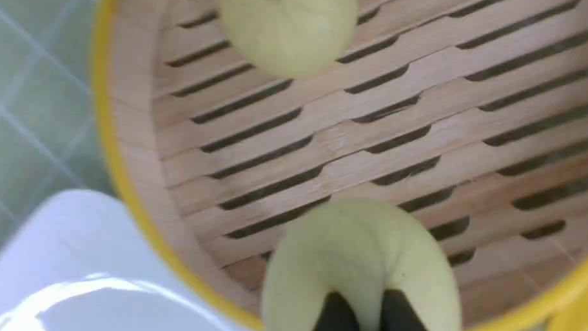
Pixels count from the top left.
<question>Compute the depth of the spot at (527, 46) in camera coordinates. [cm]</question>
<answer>23.5</answer>
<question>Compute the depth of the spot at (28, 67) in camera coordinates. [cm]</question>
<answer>33.6</answer>
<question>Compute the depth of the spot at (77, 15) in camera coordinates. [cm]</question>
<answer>32.9</answer>
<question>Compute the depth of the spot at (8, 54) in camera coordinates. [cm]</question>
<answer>34.0</answer>
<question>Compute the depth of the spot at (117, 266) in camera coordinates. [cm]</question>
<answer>29.5</answer>
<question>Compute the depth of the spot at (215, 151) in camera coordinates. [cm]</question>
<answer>26.8</answer>
